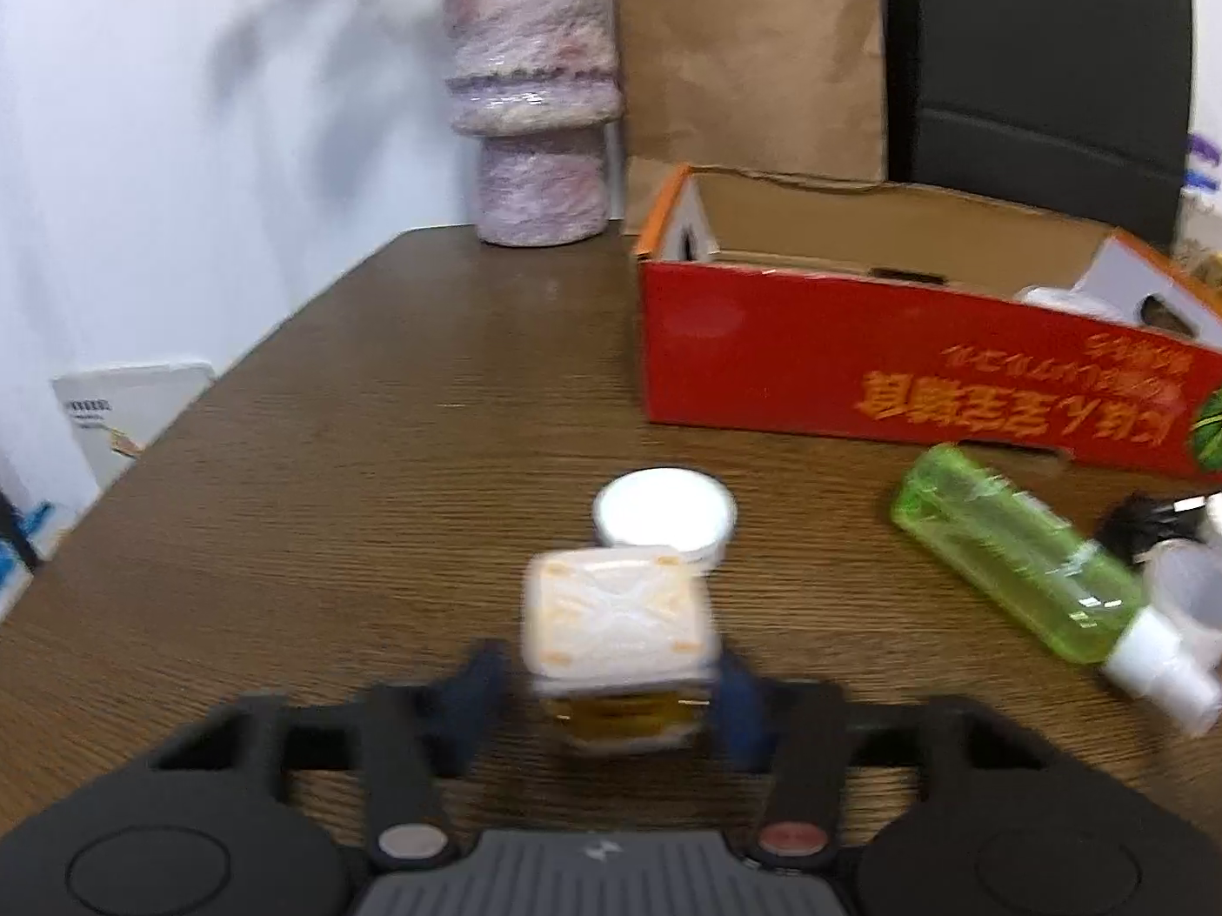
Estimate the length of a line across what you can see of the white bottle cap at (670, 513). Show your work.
True size ~ 4.4 cm
Edge pixels: (598, 493), (731, 531)
Size in pixels = sqrt((731 - 598)**2 + (531 - 493)**2) = 138 px
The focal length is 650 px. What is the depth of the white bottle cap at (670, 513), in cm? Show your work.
Depth = focal length * true size / size in pixels = 650 * 4.4 / 138 = 20.7 cm
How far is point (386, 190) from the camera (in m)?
0.58
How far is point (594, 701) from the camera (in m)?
0.14
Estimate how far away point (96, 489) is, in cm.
94.4
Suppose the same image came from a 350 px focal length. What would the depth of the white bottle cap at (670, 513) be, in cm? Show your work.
Depth = focal length * true size / size in pixels = 350 * 4.4 / 138 = 11.2 cm
